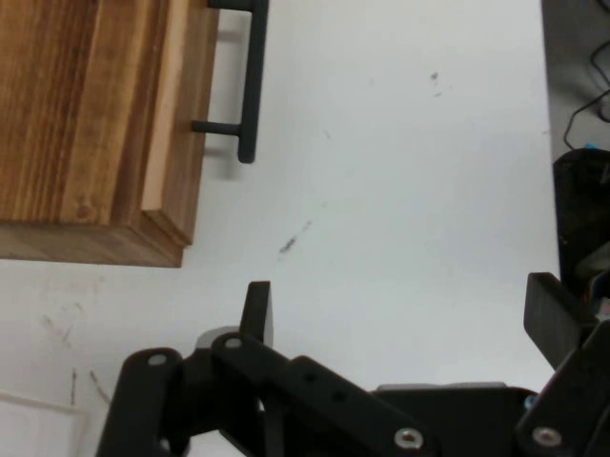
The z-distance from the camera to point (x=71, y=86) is 42.4 cm.
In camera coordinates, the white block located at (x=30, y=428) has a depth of 48.4 cm.
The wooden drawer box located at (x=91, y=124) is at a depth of 41.4 cm.
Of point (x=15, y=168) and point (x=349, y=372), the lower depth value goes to point (x=15, y=168).
